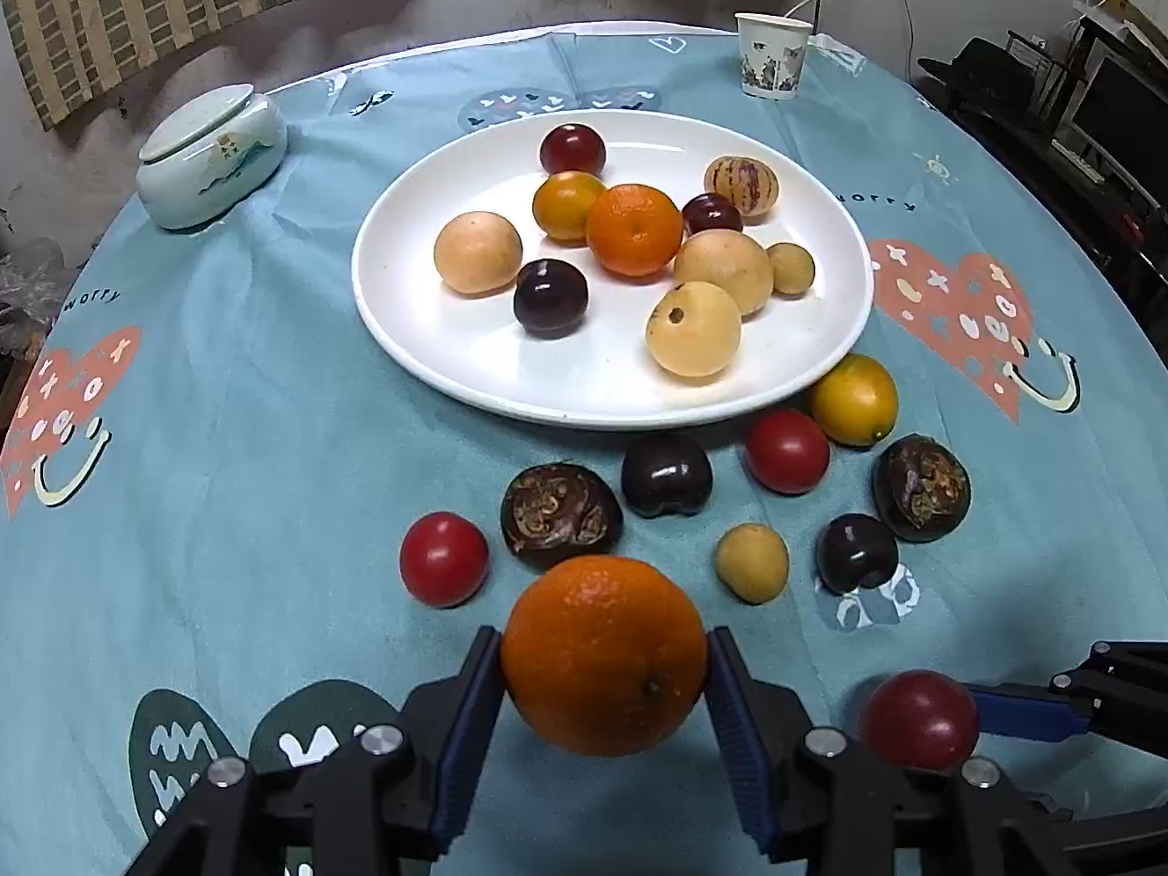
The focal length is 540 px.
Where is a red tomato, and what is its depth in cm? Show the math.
Position in the image: (442, 551)
Edges: (443, 512), (443, 607)
Apparent size = 607 − 512 = 95 px
True size ≈ 3.1 cm
Distance from the camera = focal length × true size / apparent size = 540 × 3.1 / 95 = 17.6 cm
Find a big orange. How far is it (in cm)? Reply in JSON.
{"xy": [603, 658], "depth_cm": 10.0}
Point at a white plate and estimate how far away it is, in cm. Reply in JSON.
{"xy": [594, 376], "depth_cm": 21.9}
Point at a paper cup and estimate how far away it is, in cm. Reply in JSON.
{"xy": [775, 59], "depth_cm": 34.0}
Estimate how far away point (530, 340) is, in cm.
22.7
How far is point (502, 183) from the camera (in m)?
0.28
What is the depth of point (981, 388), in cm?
23.6
